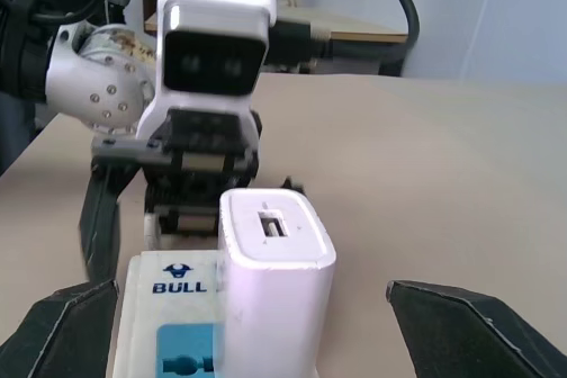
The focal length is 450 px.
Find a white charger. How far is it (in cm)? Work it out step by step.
Location: (276, 261)
Opposite edges: (219, 302), (325, 307)
Size in the image = √((325 − 219)² + (307 − 302)²) = 106 px
Physical size ≈ 2.8 cm
Depth = focal length × physical size ÷ size in the image = 450 × 2.8 ÷ 106 = 11.9 cm
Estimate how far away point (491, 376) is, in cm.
7.0
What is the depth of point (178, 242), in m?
0.252
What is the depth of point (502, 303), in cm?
7.6
